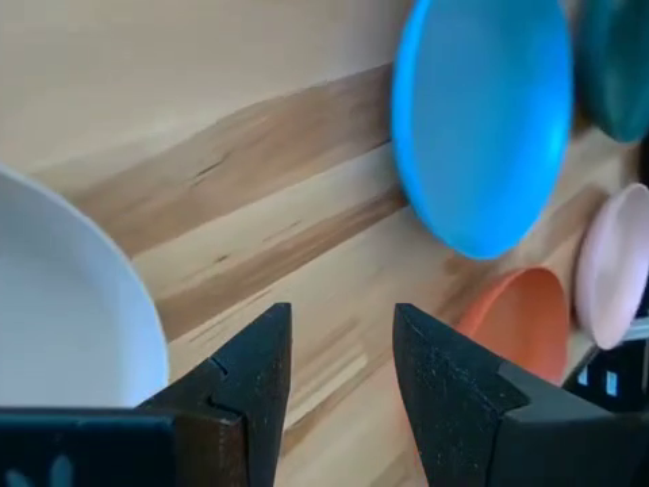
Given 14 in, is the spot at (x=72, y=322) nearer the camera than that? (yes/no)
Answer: Yes.
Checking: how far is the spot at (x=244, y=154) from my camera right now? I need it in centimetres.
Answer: Around 20.7 cm.
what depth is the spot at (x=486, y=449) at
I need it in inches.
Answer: Around 2.5 in.
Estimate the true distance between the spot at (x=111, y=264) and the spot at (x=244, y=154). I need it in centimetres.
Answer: Around 7.7 cm.
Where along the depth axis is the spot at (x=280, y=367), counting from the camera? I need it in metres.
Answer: Around 0.081 m.
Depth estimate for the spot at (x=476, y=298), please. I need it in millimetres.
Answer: Around 370 mm.
